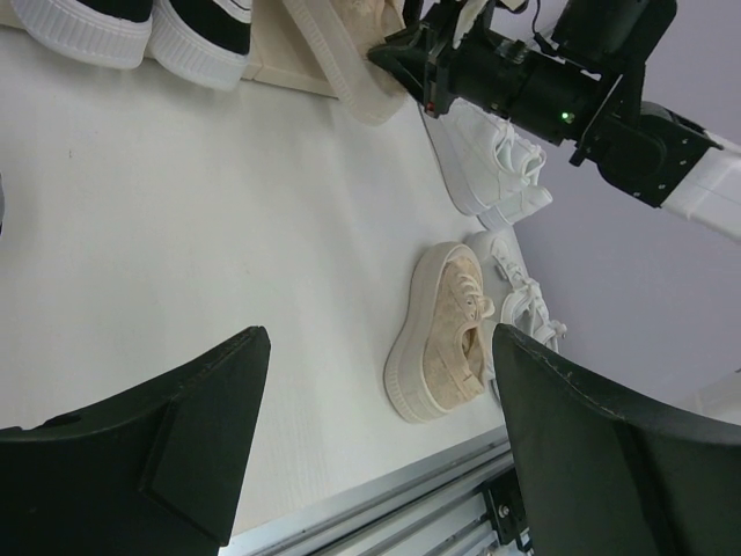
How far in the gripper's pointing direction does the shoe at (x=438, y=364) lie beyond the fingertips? 14.1 cm.
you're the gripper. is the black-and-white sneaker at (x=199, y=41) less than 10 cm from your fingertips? No.
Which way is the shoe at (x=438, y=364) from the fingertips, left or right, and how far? Right by 5.8 cm.
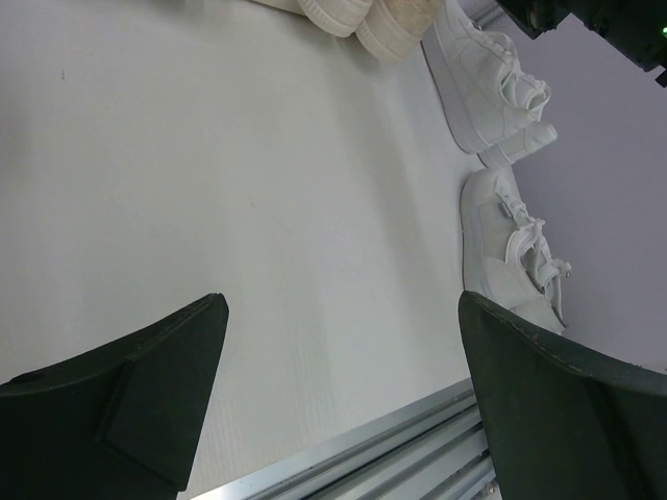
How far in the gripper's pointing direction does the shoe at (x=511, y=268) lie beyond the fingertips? 22.8 cm.
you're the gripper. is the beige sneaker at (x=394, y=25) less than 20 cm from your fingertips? No.
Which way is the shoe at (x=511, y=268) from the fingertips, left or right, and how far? Right by 21.0 cm.
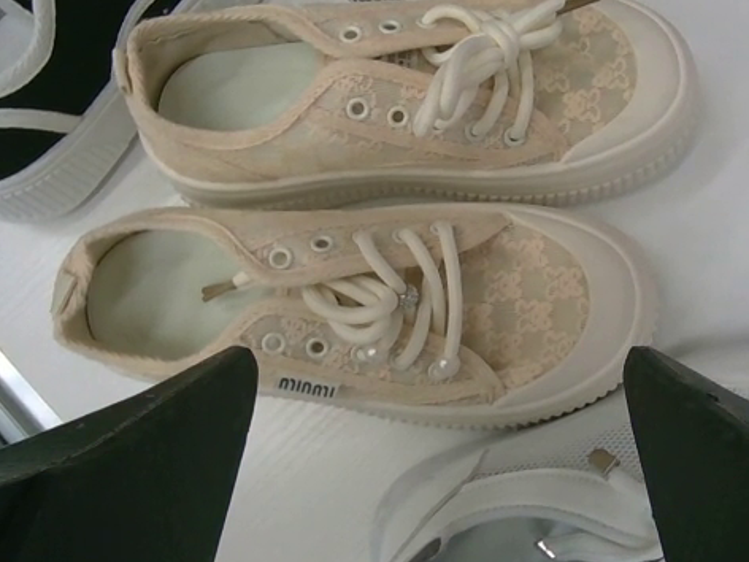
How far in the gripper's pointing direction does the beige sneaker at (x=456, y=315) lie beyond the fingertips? 5.8 cm.
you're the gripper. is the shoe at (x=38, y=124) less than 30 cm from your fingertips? Yes.
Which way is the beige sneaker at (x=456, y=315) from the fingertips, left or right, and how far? Right by 0.5 cm.
